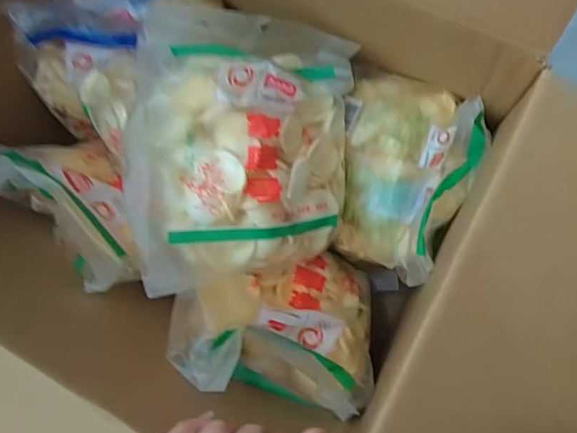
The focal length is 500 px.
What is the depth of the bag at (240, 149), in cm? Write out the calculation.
Edge pixels: (170, 2), (170, 296)
Physical size ≈ 25.1 cm
Size in pixels = 296 − 2 = 294 px
Distance from the camera = focal length × physical size ÷ size in pixels = 500 × 25.1 ÷ 294 = 42.7 cm
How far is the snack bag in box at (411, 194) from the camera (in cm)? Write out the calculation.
Edge pixels: (431, 86), (356, 261)
Physical size ≈ 17.9 cm
Size in pixels = √((431 − 356)² + (261 − 86)²) = 190 px
Distance from the camera = focal length × physical size ÷ size in pixels = 500 × 17.9 ÷ 190 = 47.1 cm
